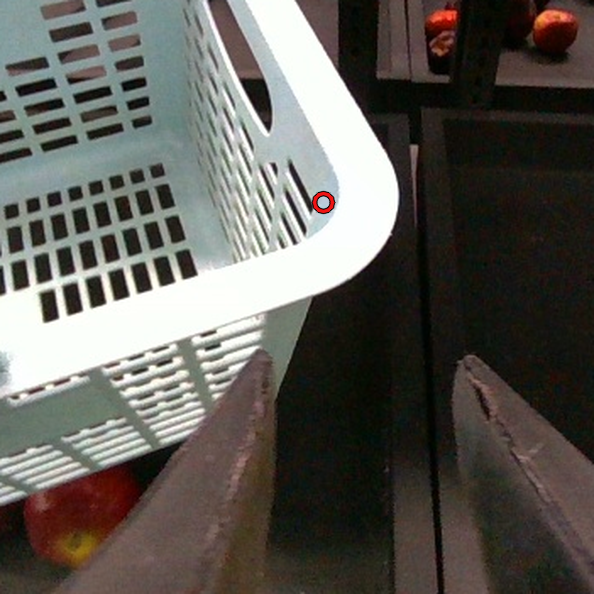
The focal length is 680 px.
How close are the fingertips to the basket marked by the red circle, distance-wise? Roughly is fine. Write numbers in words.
twelve centimetres
